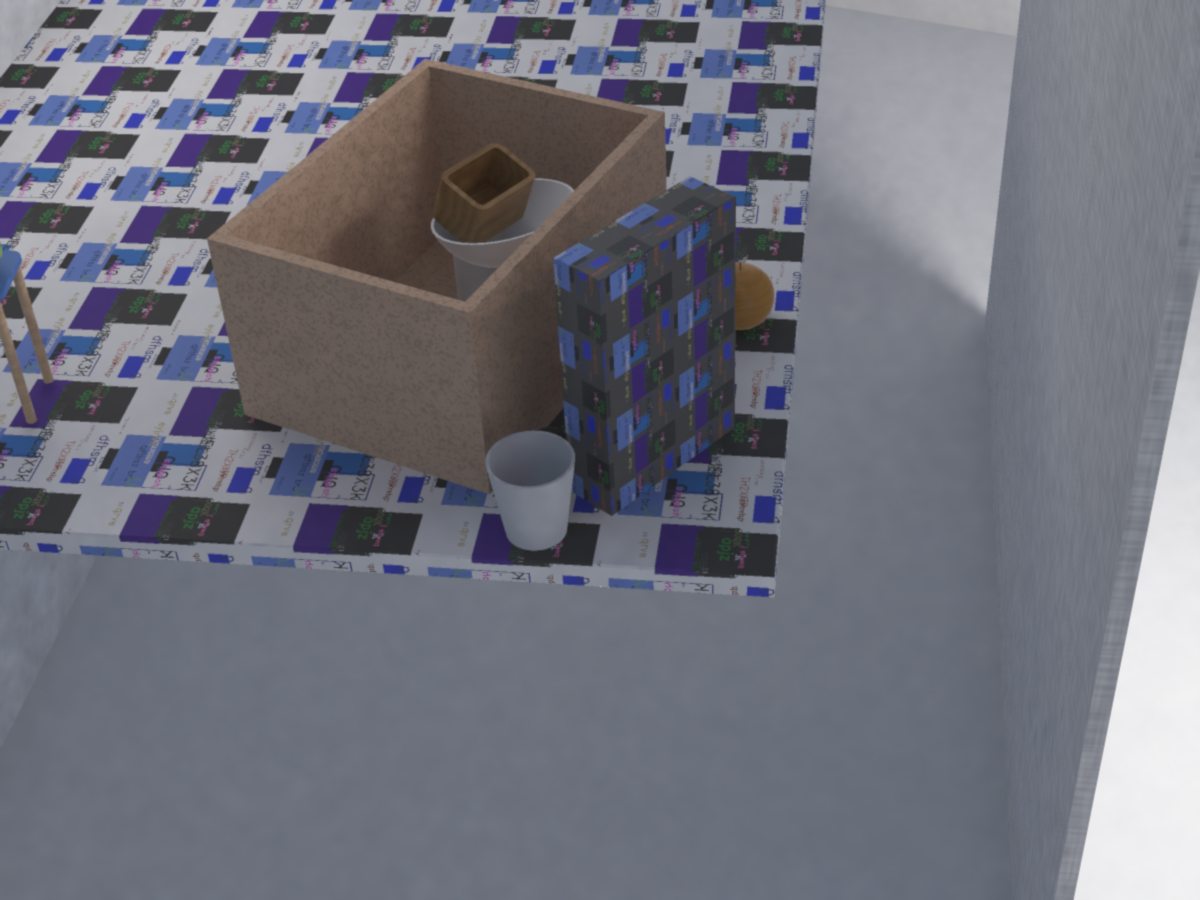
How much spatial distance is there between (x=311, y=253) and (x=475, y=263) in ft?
0.586

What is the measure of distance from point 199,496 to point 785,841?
101.9cm

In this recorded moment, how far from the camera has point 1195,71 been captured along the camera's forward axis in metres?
1.371

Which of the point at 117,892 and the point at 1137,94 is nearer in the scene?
the point at 1137,94

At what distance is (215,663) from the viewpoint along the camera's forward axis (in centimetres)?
275.0

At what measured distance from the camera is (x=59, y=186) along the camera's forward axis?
2.298 meters

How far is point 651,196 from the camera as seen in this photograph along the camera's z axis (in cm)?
196.3

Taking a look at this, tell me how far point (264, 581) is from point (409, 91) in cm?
110.4

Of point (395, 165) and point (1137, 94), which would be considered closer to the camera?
point (1137, 94)

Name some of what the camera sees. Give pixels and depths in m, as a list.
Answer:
- bin (483, 194): 1.971 m
- cup (532, 506): 1.695 m

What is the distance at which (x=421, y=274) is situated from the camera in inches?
82.91

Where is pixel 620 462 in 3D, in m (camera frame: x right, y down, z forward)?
(0.020, 0.012, 1.745)

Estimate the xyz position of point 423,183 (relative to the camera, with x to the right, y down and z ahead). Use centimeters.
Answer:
(-20.2, -30.5, 209.5)

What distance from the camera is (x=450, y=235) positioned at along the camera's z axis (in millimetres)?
1949

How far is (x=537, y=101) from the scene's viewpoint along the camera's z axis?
78.39 inches

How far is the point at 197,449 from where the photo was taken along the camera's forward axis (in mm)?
1883

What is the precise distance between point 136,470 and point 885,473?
1492 millimetres

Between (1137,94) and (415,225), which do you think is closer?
(1137,94)
